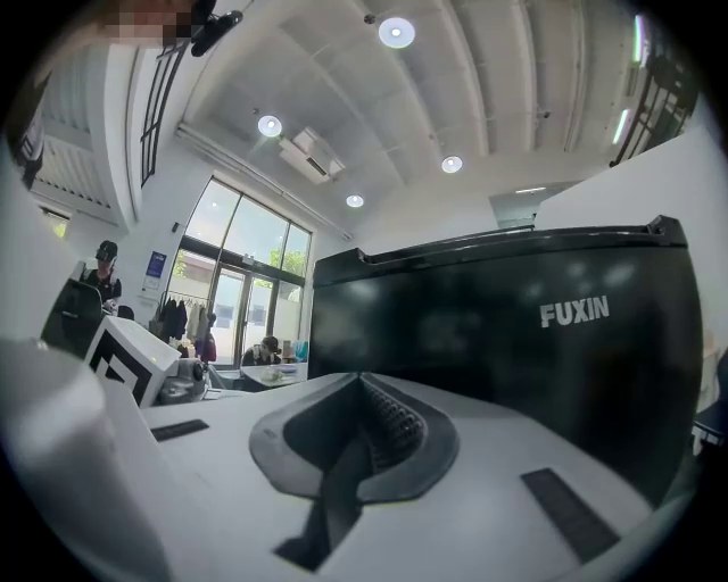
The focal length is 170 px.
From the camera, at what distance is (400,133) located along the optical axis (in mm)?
3510

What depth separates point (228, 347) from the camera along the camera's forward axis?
3244mm

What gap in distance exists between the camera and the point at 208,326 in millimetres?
2672

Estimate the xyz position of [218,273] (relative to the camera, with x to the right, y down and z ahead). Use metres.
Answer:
(-3.308, -0.369, 3.283)

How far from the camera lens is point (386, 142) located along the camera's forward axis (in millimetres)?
3779

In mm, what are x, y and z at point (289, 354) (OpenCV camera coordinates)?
(-1631, 1447, 3542)

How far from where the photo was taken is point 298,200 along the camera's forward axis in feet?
14.788

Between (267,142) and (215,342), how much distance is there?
4.894 metres

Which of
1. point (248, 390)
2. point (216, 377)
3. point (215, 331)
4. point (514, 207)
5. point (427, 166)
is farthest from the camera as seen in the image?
point (427, 166)

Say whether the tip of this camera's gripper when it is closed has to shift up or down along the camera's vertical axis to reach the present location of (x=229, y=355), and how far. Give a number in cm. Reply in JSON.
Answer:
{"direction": "down", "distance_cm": 146.5}

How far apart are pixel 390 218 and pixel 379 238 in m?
0.754

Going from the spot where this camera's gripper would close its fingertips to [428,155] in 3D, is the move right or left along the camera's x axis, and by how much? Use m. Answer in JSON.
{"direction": "right", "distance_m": 1.899}

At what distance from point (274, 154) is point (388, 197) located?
3794 millimetres

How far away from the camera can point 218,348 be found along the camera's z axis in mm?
3058

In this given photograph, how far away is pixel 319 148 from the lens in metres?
3.420

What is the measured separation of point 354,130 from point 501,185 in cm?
426.9

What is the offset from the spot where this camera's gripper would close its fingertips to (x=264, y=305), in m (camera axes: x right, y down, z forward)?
(-2.603, 0.369, 4.103)

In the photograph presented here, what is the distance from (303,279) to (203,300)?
113.64 inches

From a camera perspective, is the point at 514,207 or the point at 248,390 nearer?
the point at 248,390

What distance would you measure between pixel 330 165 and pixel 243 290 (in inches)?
150.36

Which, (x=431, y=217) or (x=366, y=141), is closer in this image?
(x=366, y=141)

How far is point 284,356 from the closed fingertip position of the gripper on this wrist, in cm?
394.8

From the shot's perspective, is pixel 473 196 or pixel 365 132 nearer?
pixel 365 132

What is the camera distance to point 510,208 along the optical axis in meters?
3.644

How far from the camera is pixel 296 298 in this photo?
16.415 ft

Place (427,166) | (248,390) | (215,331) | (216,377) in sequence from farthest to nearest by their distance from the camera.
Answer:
1. (427,166)
2. (215,331)
3. (248,390)
4. (216,377)

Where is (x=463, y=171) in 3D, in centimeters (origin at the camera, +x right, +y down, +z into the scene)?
(307.6, -361.5, 419.5)
